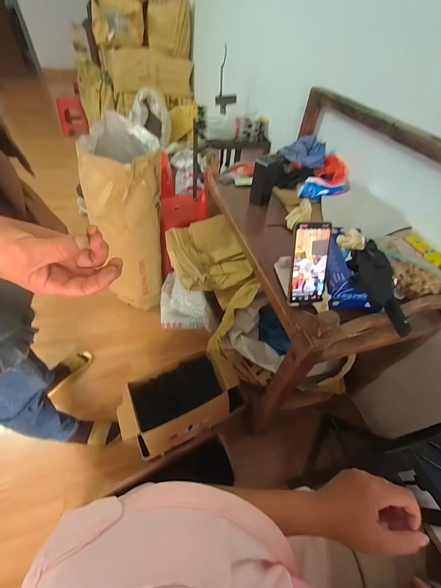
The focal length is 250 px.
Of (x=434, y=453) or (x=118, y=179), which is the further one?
(x=118, y=179)

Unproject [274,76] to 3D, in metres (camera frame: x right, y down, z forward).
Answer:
(0.299, -1.205, 1.399)

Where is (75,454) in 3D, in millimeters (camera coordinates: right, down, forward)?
(-540, 596, 937)

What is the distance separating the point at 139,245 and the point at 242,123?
82.7 centimetres

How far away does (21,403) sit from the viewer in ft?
2.183

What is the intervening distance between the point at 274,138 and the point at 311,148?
0.658 metres

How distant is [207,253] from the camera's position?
1.064 meters

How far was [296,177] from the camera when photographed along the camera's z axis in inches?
35.61

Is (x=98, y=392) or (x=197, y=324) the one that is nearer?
(x=98, y=392)

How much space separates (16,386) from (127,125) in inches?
46.83

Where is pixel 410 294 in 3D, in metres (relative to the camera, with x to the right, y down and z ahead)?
(0.430, 0.000, 0.572)

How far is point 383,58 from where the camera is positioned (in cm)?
108.7

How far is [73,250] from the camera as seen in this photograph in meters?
0.260

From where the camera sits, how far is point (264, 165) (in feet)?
2.437

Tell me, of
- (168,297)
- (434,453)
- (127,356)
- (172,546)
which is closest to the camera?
(172,546)

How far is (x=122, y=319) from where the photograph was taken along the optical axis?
4.613 ft

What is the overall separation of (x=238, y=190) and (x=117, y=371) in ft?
3.200

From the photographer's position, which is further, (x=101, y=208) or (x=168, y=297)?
(x=168, y=297)

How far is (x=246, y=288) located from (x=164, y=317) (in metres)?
0.658

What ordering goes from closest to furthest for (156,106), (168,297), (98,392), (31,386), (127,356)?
(31,386) → (98,392) → (127,356) → (168,297) → (156,106)

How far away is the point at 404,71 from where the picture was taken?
994mm

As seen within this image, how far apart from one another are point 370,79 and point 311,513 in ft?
5.292

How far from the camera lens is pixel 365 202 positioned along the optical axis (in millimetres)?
750
